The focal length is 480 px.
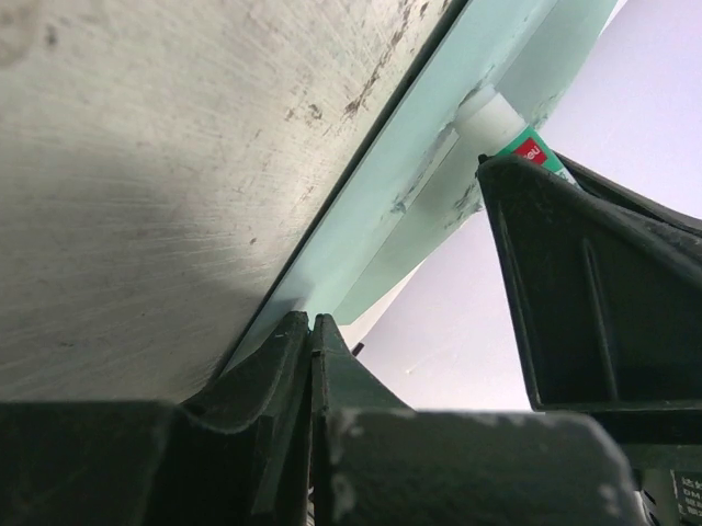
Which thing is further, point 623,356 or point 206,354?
point 623,356

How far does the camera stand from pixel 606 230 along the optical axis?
0.138m

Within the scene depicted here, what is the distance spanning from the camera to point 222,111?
5.1cm

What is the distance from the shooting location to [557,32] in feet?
0.579

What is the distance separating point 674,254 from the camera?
0.133 meters

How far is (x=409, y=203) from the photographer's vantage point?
19.0cm

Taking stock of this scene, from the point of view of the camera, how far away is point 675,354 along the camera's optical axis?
0.136m

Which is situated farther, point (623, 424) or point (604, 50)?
point (604, 50)

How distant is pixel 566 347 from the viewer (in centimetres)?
15.0

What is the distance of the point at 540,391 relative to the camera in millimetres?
155

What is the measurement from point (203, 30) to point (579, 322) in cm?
13.9

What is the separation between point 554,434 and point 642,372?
0.427ft

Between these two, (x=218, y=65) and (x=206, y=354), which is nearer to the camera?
(x=218, y=65)

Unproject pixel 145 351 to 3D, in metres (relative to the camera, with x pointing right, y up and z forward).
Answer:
(-0.033, -0.014, 0.075)

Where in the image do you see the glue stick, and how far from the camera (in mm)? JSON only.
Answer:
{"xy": [505, 129], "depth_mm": 149}

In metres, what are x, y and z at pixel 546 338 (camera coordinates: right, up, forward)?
(0.061, -0.024, 0.152)

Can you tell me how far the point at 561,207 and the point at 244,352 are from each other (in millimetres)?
100

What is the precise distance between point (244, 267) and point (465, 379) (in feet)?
2.528
